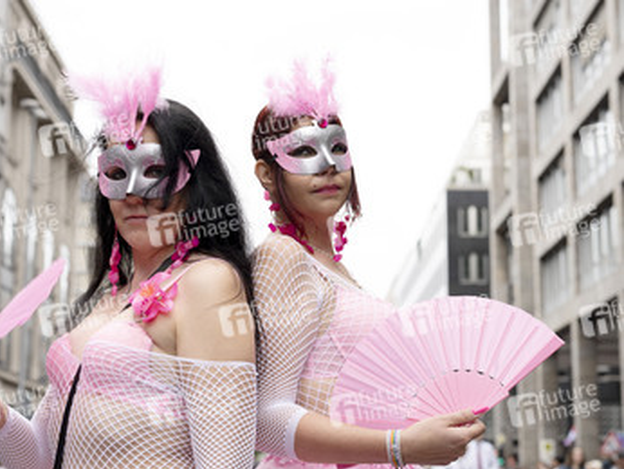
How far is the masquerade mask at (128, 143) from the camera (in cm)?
160.0
